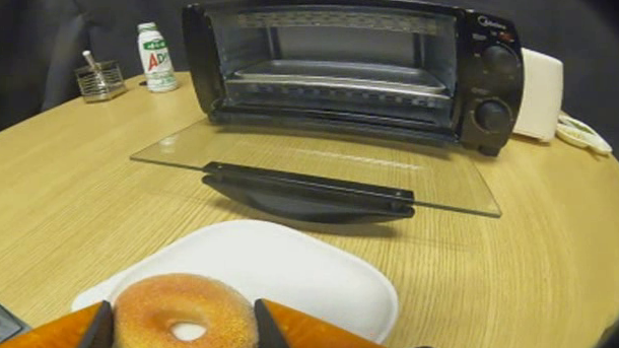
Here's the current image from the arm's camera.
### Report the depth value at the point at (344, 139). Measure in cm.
38.1 cm.

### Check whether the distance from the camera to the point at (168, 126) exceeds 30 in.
No.

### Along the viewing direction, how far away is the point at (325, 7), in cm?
30.6 cm.

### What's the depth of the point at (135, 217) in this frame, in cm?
25.3 cm.

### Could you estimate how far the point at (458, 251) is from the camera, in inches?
9.1 in.

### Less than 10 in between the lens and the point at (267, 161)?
No.

